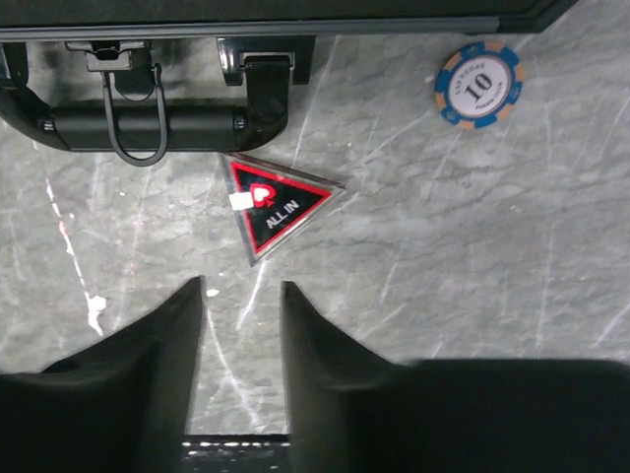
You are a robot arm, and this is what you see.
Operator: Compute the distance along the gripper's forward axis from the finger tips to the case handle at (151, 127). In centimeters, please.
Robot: The case handle at (151, 127) is 8.7 cm ahead.
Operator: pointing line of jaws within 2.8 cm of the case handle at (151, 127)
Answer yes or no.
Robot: no
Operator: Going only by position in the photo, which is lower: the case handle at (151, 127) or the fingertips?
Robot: In the photo, the fingertips appear lower than the case handle at (151, 127).
